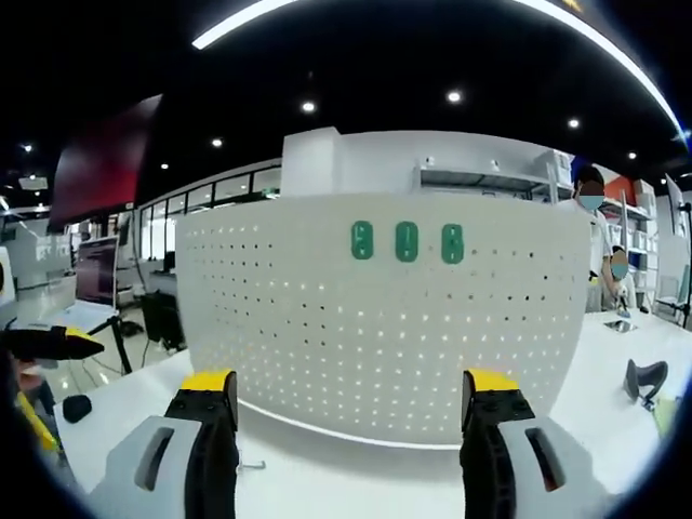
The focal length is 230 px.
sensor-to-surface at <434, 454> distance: 245mm
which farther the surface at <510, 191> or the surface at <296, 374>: The surface at <510, 191>
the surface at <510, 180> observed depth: 1800mm
